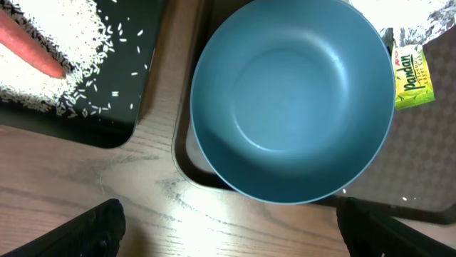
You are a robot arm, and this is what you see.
Suppose someone pokes the carrot so it slides left in the picture; does it go away from the centre or toward the centre of the frame? away from the centre
Should the camera swing right or left to bring the carrot toward the centre of the view? left
